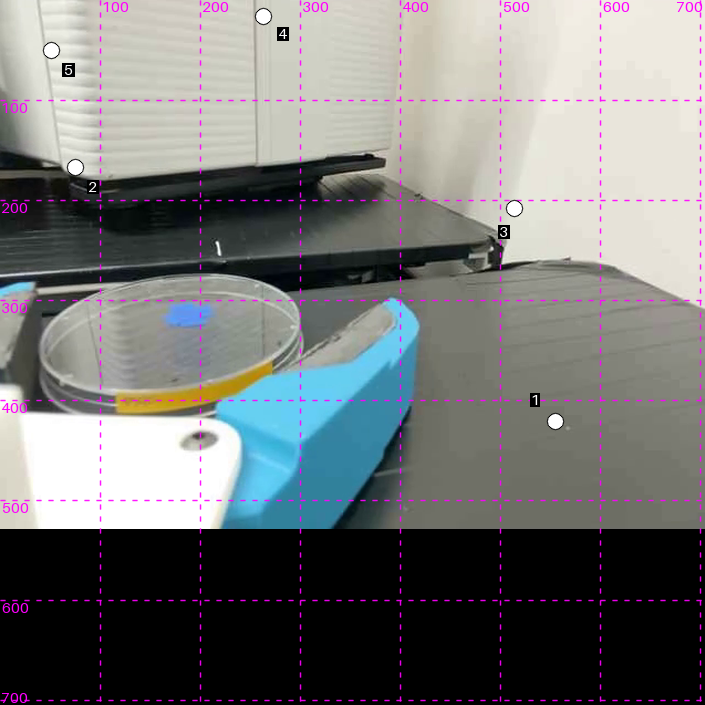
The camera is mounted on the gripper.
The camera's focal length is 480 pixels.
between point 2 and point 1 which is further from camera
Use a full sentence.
Comparing how far point 2 and point 1 are from the camera, the farther is point 2.
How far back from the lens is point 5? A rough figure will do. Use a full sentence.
Point 5 has a depth from the camera of 11 in.
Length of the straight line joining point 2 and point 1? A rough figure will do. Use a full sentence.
In the real scene, point 2 and point 1 are separated by 12 in, point to point.
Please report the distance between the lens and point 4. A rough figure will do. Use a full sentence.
In camera coordinates, point 4 has a depth of 14 in.
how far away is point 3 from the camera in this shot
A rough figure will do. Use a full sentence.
In camera coordinates, point 3 has a depth of 17 in.
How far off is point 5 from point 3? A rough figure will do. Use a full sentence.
The straight-line distance between point 3 and point 5 is 14 in.
